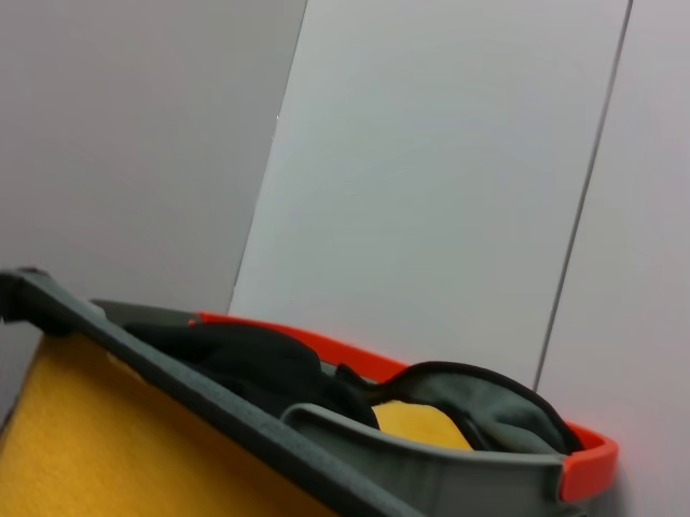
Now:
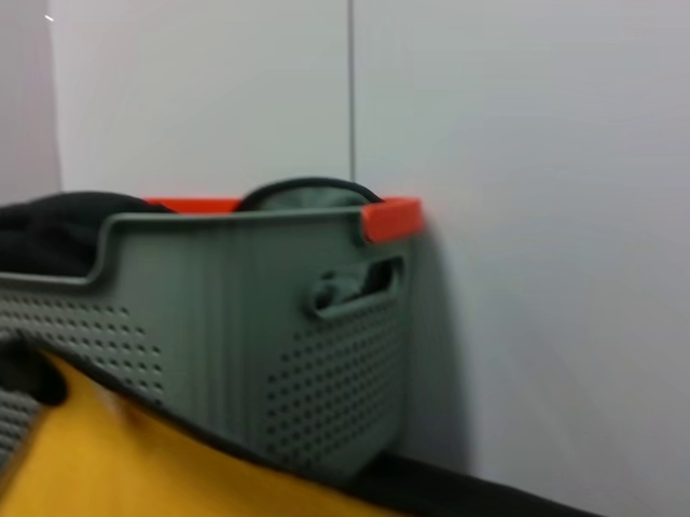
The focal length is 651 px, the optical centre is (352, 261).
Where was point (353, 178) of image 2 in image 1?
[536, 386]
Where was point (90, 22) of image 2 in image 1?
[311, 152]
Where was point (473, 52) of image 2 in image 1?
out of view
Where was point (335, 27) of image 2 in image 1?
[559, 226]
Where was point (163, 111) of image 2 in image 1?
[353, 252]
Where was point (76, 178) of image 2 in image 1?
[250, 287]
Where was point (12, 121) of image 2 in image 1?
[213, 222]
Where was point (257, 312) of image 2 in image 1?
out of view
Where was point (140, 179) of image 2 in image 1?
[310, 309]
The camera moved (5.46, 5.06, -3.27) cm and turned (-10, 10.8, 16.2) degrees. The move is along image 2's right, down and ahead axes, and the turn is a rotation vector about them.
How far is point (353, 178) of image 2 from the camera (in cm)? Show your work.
Match in image 1: (536, 386)
Lens distortion: small
Corrected for the turn = (536, 386) rotated by (10, -10.8, -16.2) degrees = (419, 233)
Disparity in x = 419 - 353 = 66 px
Pixels from centre = 419 - 352 = 67 px
Depth = (focal length * move right - pixels from centre * move ahead) / disparity = (651 * 5.46 - 67 * (-3.27)) / 66 = (3554.46 - (-219.09)) / 66 = 3773.55 / 66 = 57.2 cm
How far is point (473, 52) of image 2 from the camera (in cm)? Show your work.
Match in image 1: out of view, so can't triangulate
Depth by eye: about 50.6 cm
